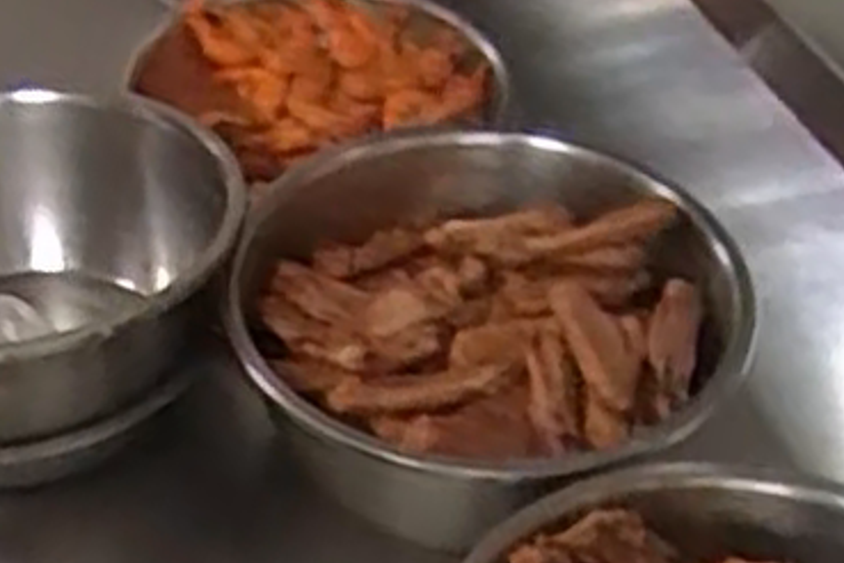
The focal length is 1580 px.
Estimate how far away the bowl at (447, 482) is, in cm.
84.7
